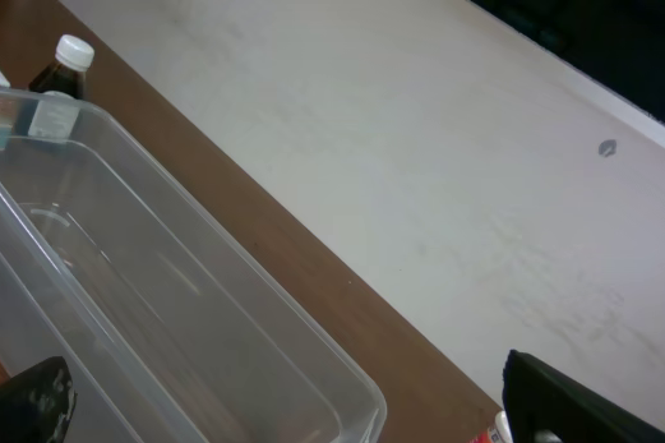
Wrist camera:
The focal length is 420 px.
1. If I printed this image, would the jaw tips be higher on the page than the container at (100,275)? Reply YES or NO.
NO.
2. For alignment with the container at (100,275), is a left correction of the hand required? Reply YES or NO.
YES.
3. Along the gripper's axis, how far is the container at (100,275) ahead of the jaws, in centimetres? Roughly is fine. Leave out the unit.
22
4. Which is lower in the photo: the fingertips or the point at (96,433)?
The point at (96,433).
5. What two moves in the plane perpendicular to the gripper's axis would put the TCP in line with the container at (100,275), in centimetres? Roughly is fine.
left: 14, down: 10
